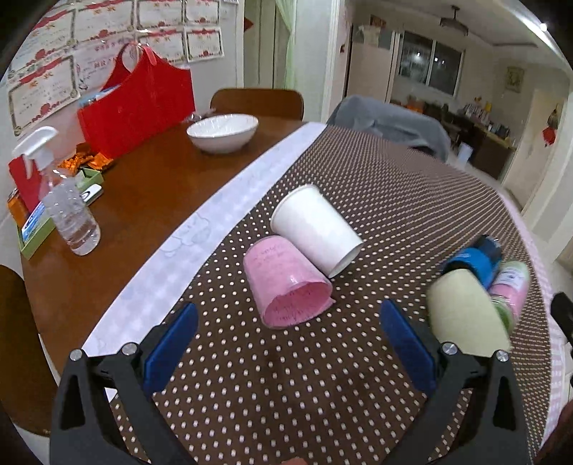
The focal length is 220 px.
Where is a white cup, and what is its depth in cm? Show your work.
Pixel: (305, 218)
Edge pixels: (283, 198), (350, 262)
Size in pixels = √((350 - 283)² + (262 - 198)²) = 93 px
True size ≈ 10.2 cm
Depth = focal length · true size / size in pixels = 220 · 10.2 / 93 = 24.1 cm
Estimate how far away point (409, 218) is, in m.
0.323
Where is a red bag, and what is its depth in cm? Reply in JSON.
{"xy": [152, 99], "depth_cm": 49.0}
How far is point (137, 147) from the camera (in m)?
0.518
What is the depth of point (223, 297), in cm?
21.8
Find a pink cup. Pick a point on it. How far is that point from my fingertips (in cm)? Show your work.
Where the fingertips would meet: at (287, 296), depth ≈ 13.1 cm
Pink cup: at (303, 299), depth ≈ 19.7 cm
Ahead = object depth - fingertip depth = 19.7 - 13.1 = 6.6 cm
Right of the fingertips ≈ 1.4 cm
Down from the fingertips ≈ 2.0 cm
Straight-line distance = √(ahead² + right² + down²) = √(6.6² + 1.4² + 2.0²) = 7.0 cm
